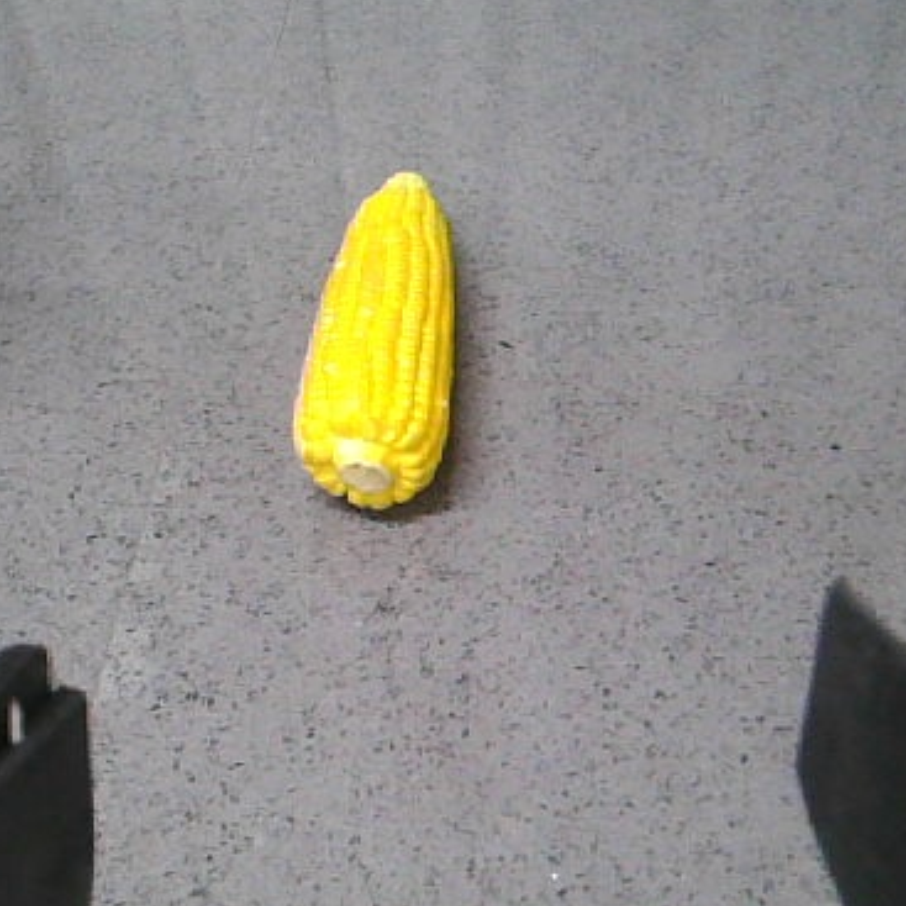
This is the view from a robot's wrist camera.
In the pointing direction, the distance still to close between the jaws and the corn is 0.29 metres.
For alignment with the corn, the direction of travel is left.
